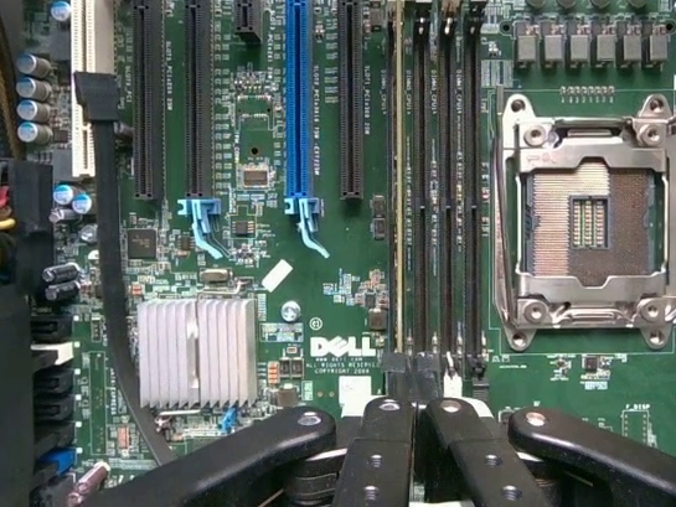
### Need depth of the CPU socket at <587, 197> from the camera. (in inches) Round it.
~8 in

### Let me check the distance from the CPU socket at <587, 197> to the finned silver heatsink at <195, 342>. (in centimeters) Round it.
~17 cm

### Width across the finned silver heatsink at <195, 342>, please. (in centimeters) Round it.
~4 cm

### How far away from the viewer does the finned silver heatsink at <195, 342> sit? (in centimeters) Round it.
~19 cm

